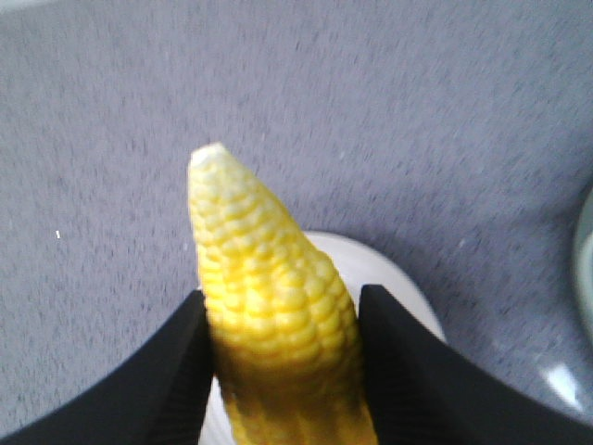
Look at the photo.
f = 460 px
(1) Please report the distance between the lens and the spot at pixel column 265, row 278.
Solution: 10.1 cm
(2) Find the real distance, not the image one, between the spot at pixel column 330, row 146 and the spot at pixel column 334, row 62.
Solution: 8.3 cm
(3) Camera-to-spot at pixel column 220, row 32 range?
Solution: 45.8 cm
(4) Can you tell how far the spot at pixel column 334, row 62 is from the camera?
Solution: 42.1 cm
(5) Tell me: the spot at pixel column 435, row 369 or the spot at pixel column 396, row 158, which is nearer the camera?
Solution: the spot at pixel column 435, row 369
